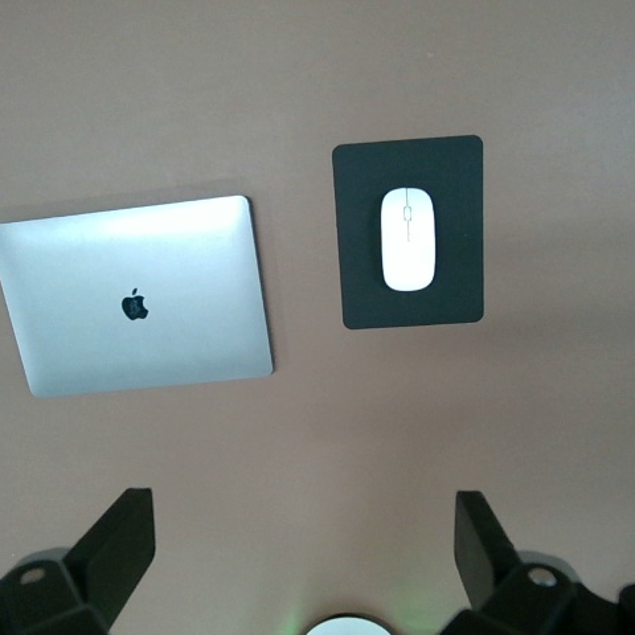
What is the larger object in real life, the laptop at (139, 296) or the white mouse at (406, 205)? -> laptop
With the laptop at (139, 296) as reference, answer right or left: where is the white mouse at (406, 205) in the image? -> right
